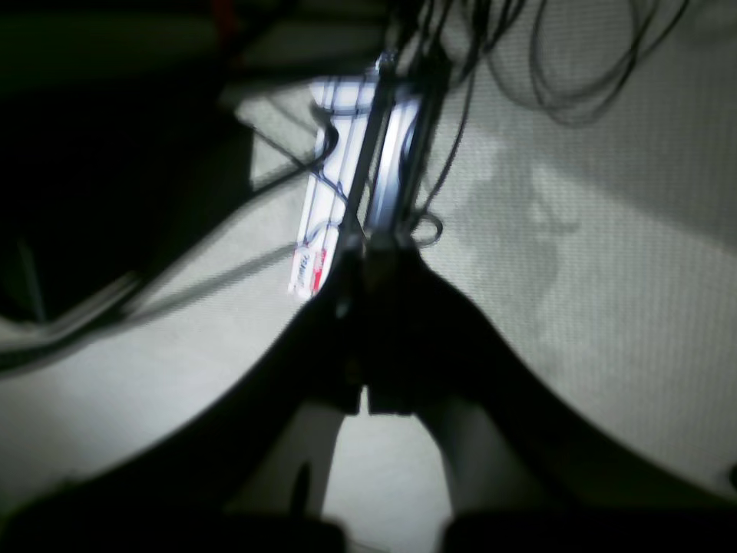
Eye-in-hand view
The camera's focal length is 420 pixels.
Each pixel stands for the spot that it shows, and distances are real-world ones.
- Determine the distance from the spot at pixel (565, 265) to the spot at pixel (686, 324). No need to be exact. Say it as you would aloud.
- four inches
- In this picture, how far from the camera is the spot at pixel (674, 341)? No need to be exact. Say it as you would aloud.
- thirteen inches
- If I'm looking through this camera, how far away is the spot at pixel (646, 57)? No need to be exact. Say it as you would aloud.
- ten inches
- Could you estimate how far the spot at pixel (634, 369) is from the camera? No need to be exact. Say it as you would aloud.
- fourteen inches
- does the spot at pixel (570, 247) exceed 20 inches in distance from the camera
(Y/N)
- N
